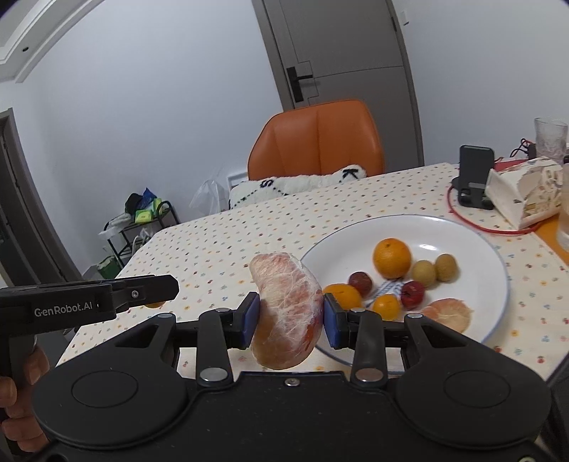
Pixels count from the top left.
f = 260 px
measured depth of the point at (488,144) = 2.9 feet
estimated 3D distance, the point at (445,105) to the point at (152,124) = 6.3 feet
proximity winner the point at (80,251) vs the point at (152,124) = the point at (152,124)
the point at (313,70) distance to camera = 4.7 feet
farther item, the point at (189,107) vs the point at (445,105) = the point at (189,107)
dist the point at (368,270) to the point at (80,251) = 9.9 feet
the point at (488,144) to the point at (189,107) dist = 5.8 feet
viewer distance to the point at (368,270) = 0.9 feet
